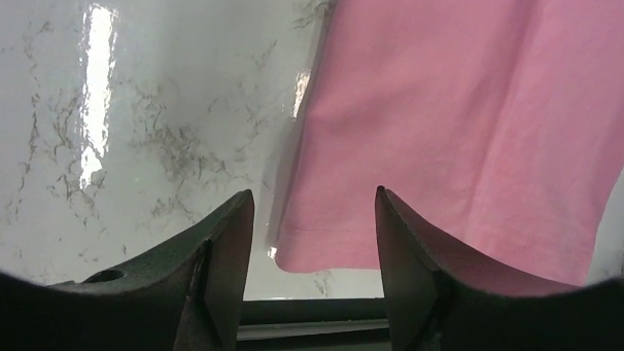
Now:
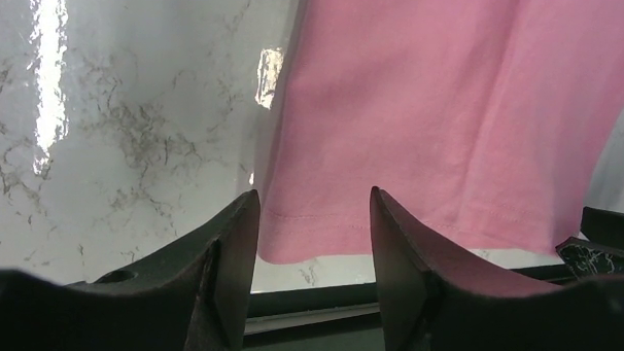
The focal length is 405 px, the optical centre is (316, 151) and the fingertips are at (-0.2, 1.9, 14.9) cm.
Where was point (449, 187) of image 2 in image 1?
[456, 210]
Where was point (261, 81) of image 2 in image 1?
[283, 110]
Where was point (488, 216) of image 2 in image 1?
[496, 240]
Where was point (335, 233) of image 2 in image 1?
[347, 247]
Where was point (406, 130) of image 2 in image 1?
[415, 155]
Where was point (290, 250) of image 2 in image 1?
[305, 261]
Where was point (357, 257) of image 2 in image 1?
[367, 272]
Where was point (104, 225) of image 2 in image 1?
[144, 230]
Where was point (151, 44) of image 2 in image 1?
[192, 77]
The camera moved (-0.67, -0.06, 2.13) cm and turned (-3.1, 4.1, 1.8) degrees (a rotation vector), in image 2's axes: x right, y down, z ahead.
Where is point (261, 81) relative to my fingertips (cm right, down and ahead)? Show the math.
In image 1: (283, 110)
Lens distortion: small
Without the rotation = (283, 110) rotated by (3.1, -4.1, -1.8) degrees = (252, 89)
Parallax in x = 252 − 261 = -9 px, too small to triangulate
Depth ≈ 16.5 cm
Right of the camera = (x − centre x) × depth ÷ focal length = (261 − 316) × 16.5 ÷ 405 = -2.2 cm
Down from the camera = (y − centre y) × depth ÷ focal length = (81 − 151) × 16.5 ÷ 405 = -2.9 cm
Offset = (right, down, depth) − fingertips = (-2.2, -2.9, 16.5) − (-0.2, 1.9, 14.9) = (-2.0, -4.8, 1.6) cm
Is that point where the fingertips would close? no
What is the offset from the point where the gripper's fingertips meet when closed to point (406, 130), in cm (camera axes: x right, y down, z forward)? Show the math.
In image 1: (415, 155)
Lens distortion: small
Without the rotation = (415, 155) rotated by (3.1, -4.1, -1.8) degrees = (385, 131)
Parallax in x = 385 − 406 = -21 px
Pixels from centre = 385 − 316 = 69 px
Depth = (focal length × move right − pixels from centre × move ahead) ÷ parallax = (405 × (-0.67) − 69 × 2.13) ÷ (-21) = (-271.35 − 146.97) ÷ (-21) = -418.32 ÷ (-21) = 19.9 cm
Right of the camera = (x − centre x) × depth ÷ focal length = (406 − 316) × 19.9 ÷ 405 = 4.4 cm
Down from the camera = (y − centre y) × depth ÷ focal length = (130 − 151) × 19.9 ÷ 405 = -1.0 cm
Offset = (right, down, depth) − fingertips = (4.4, -1.0, 19.9) − (-0.2, 1.9, 14.9) = (4.6, -2.9, 5.0) cm
Is that point where the fingertips would close? no
